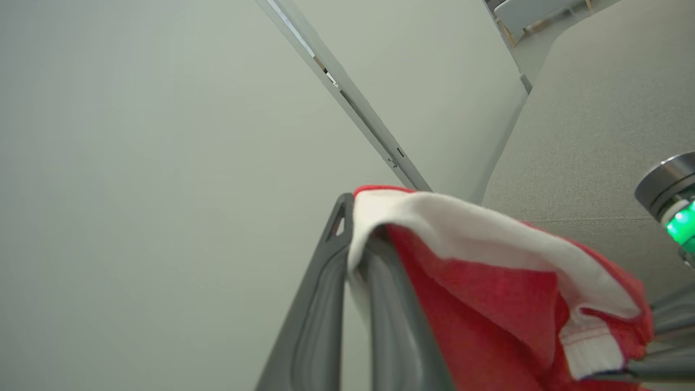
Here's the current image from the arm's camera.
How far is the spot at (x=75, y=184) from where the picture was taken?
41 cm
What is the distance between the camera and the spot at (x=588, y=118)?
55 cm
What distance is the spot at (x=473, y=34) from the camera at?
105 cm
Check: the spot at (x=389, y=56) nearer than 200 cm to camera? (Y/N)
Y
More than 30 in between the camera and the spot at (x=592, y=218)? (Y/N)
N
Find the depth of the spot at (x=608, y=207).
41 cm
